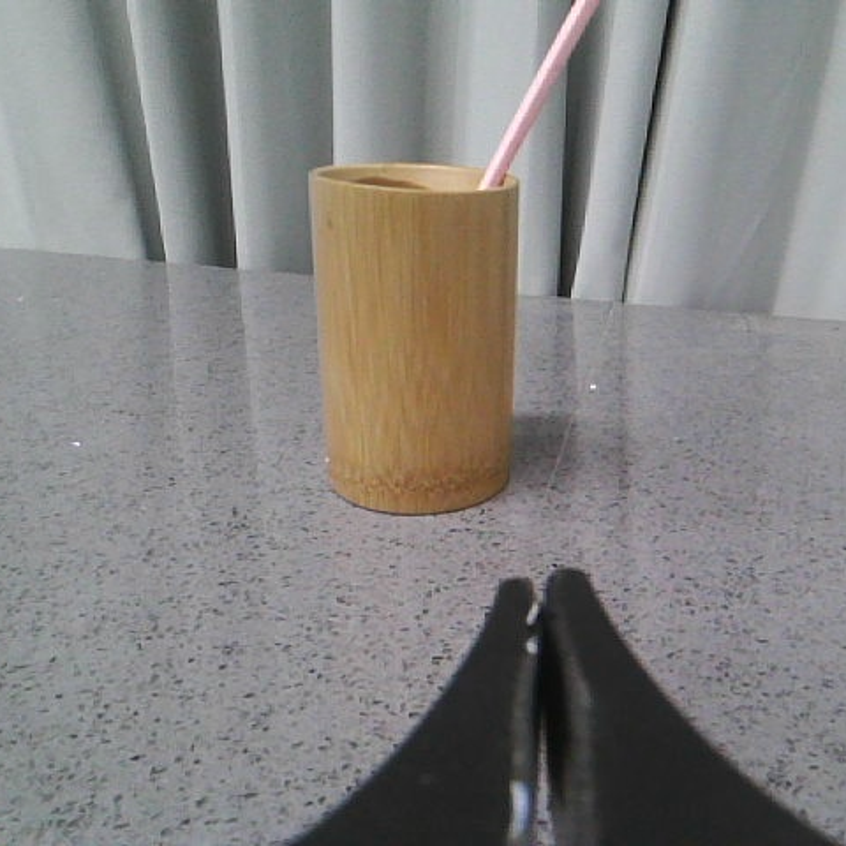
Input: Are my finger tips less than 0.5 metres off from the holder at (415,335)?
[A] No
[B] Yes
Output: [B] Yes
